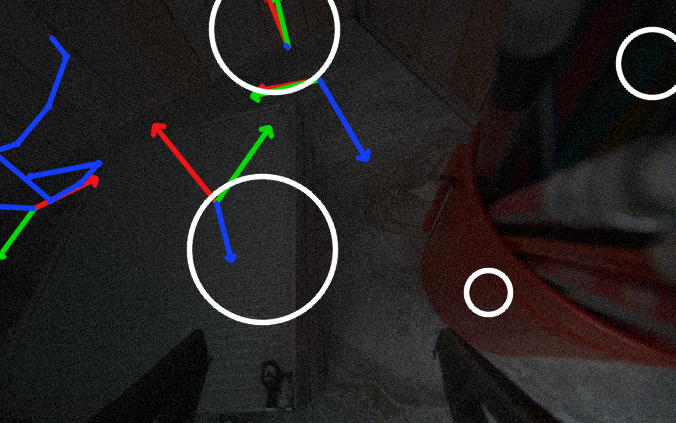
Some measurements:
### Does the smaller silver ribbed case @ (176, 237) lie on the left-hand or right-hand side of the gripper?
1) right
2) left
2)

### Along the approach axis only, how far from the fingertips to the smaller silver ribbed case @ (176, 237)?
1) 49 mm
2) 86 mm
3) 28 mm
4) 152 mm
2)

